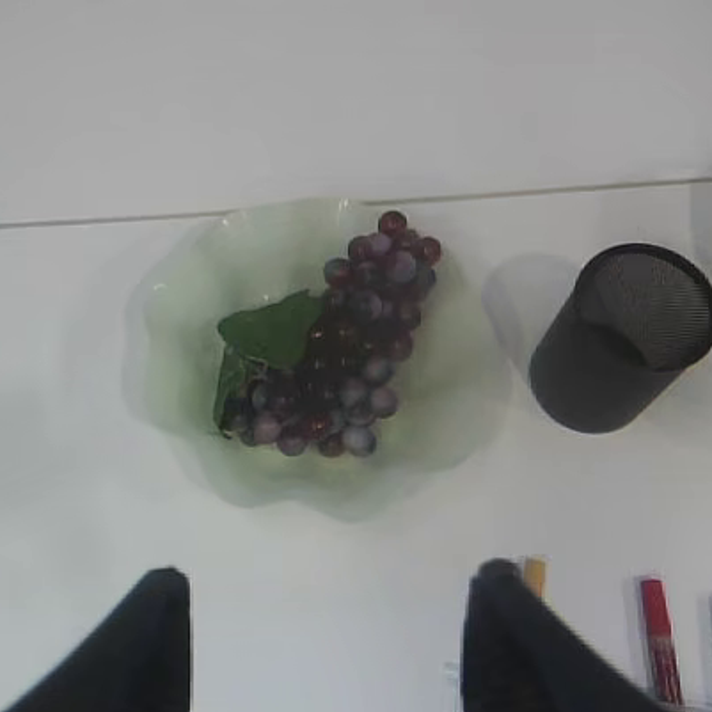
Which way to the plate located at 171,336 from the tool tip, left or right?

left

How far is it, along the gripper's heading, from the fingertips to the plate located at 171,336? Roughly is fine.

about 42 centimeters

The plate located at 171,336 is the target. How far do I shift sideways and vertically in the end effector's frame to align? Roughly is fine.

left 9 centimeters; down 9 centimeters

